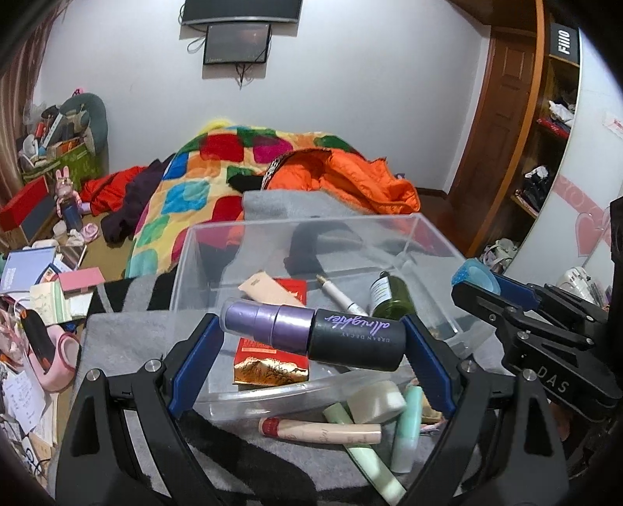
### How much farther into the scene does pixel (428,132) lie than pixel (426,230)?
Roughly 153.3 cm

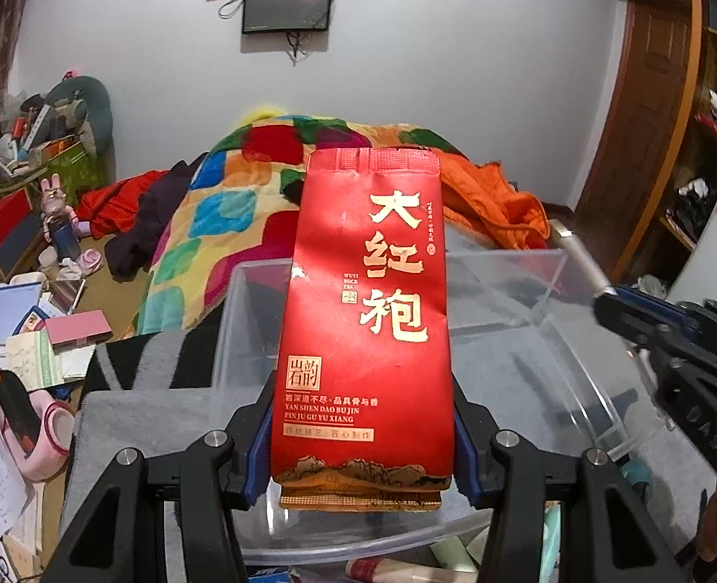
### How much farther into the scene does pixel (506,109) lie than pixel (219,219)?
Roughly 99.4 cm

